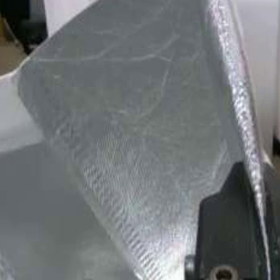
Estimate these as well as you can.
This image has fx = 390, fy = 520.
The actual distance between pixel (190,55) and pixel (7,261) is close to 16 centimetres.
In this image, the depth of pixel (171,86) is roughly 20 centimetres.
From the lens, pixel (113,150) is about 22 centimetres away.
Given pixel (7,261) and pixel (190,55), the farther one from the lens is pixel (7,261).
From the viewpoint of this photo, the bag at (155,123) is 21 centimetres away.
